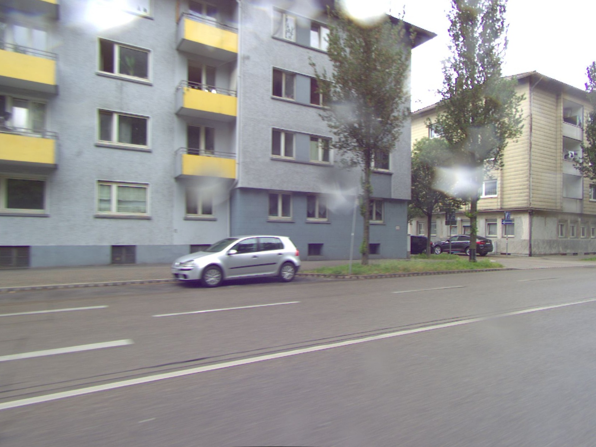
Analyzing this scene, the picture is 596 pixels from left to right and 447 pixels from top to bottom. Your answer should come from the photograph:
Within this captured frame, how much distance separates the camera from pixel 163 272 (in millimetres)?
12389

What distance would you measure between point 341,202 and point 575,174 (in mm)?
25526

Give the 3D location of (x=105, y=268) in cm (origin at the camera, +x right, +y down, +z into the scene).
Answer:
(-695, 156, 1290)

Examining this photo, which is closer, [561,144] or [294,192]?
[294,192]

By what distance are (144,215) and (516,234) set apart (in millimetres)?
27119

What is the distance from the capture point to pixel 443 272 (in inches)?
605

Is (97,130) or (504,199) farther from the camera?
(504,199)

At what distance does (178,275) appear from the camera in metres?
10.3

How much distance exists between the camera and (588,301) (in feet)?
28.2

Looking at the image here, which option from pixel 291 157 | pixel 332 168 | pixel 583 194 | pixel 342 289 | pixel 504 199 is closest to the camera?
pixel 342 289

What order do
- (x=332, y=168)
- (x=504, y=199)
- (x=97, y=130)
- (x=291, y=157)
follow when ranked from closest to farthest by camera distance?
(x=97, y=130), (x=291, y=157), (x=332, y=168), (x=504, y=199)

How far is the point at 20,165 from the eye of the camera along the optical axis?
12.7 m

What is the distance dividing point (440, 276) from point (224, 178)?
32.0ft

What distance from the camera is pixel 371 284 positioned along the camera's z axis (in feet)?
36.5

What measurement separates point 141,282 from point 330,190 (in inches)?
410

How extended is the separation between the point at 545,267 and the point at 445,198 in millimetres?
6887

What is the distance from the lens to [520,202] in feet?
94.7

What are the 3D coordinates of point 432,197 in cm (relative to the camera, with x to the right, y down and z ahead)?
(895, -165, 2503)

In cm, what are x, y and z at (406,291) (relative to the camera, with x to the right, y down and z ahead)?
(282, 170, 973)

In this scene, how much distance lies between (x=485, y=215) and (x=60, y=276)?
100 feet

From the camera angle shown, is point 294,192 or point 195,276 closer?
point 195,276

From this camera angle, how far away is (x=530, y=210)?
2884 centimetres

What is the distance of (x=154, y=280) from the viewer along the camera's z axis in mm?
11157
